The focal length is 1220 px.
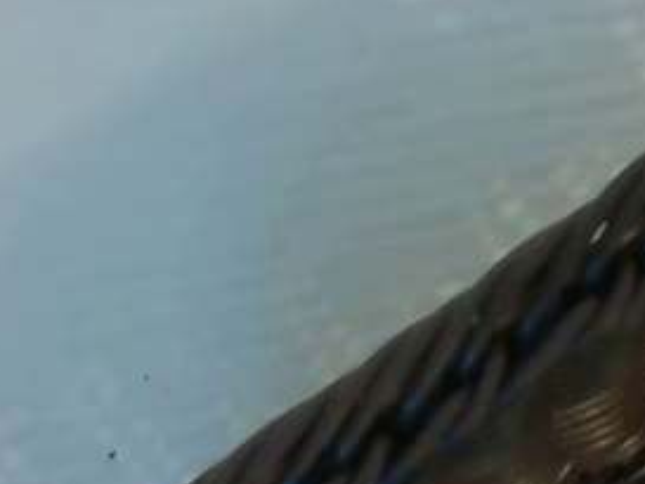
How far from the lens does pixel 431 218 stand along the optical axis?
25.4 cm

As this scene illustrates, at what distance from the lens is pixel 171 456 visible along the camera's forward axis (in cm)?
25.2

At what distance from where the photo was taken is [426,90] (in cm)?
25.8

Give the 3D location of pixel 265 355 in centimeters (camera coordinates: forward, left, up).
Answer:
(25.2, 1.1, -2.3)

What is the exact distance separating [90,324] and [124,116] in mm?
43

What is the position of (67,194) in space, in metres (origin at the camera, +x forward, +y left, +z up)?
(0.258, 0.051, 0.009)

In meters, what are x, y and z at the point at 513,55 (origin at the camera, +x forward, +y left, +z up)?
(0.258, -0.041, 0.040)

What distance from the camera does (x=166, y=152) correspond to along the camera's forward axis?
0.842 ft

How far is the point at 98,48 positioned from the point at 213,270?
2.01 inches

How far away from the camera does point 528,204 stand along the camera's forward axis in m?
0.254

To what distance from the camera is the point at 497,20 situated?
0.260 metres

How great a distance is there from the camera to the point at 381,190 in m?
0.255

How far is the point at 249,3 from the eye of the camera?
0.856 feet

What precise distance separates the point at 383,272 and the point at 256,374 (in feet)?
0.109

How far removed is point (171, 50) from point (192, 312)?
0.178 feet

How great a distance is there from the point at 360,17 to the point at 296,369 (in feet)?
0.246

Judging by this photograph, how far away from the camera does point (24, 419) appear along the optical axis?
25.4cm

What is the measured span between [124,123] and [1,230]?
1.27 inches
